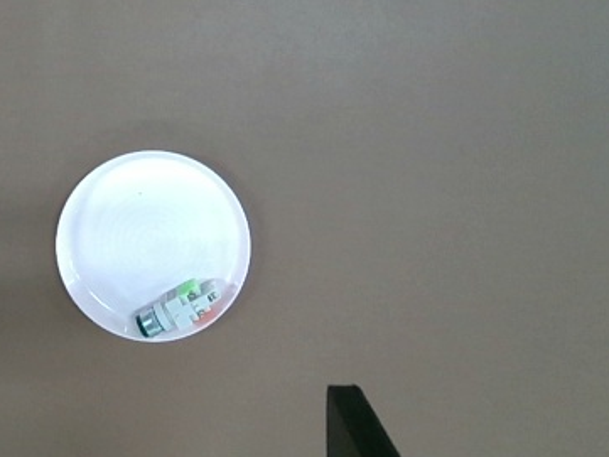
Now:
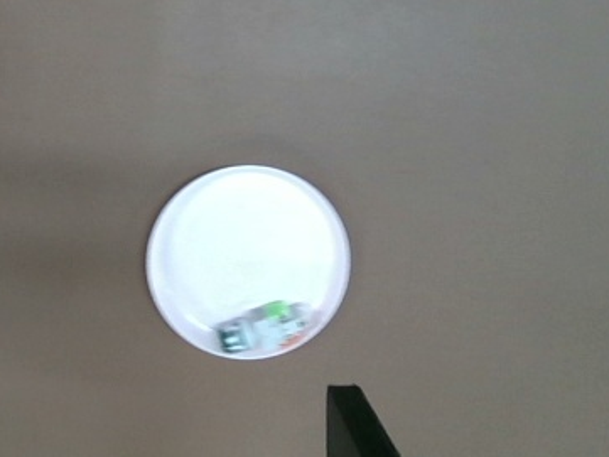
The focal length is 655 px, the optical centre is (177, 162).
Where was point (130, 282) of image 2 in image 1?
[47, 281]
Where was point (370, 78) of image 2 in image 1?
[244, 51]
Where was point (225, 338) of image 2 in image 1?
[141, 322]
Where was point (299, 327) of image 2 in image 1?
[210, 302]
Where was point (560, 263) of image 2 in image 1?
[459, 205]
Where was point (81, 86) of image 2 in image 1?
out of view
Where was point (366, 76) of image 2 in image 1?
[241, 50]
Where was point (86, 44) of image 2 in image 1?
out of view
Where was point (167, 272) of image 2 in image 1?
[79, 266]
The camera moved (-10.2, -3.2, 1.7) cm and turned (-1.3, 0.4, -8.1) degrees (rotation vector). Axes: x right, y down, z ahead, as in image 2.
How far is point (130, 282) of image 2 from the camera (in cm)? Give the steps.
Same point in image 1: (47, 281)
Lens distortion: small
Without the rotation = (47, 281) rotated by (1.3, -0.4, 8.1) degrees = (28, 246)
Parallax in x = 28 − 130 = -102 px
Pixels from centre = 28 − 177 = -149 px
Depth = (focal length × move right − pixels from centre × move ahead) / parallax = (655 × (-10.2) − (-149) × 1.7) / (-102) = (-6681 − (-253.3)) / (-102) = -6427.7 / (-102) = 63.0 cm
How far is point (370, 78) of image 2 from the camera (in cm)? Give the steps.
Same point in image 1: (244, 51)
Lens distortion: small
Without the rotation = (244, 51) rotated by (1.3, -0.4, 8.1) degrees = (256, 46)
Parallax in x = 256 − 370 = -114 px
Pixels from centre = 256 − 177 = 79 px
Depth = (focal length × move right − pixels from centre × move ahead) / parallax = (655 × (-10.2) − 79 × 1.7) / (-114) = (-6681 − 134.3) / (-114) = -6815.3 / (-114) = 59.8 cm
